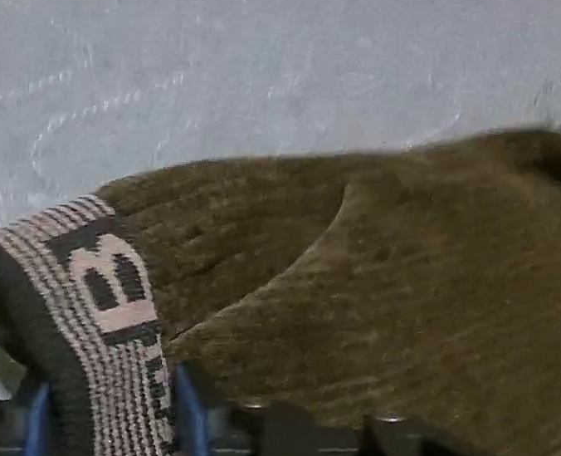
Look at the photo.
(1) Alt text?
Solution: A brown ribbed garment with a striped, lettered band lies on a pale grey surface, with blurry gripper parts at the bottom edge.
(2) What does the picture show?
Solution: It shows a close view of a brown fabric garment with a striped knit band, lying on a light grey surface.
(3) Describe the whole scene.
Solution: A brown, softly ribbed garment with a curved seam fills much of the view, and a dark and pinkish striped band with large lettering runs along its left end. Behind it is a pale grey surface with faint stitch-like lines. Blurry dark and blue gripper parts show along the bottom edge.
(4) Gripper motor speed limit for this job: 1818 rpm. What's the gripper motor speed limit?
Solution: The gripper motor speed limit is 1818 rpm.
(5) How far does the point at (372, 29) lie from the point of view of this shot?
Solution: approximately 391 millimeters
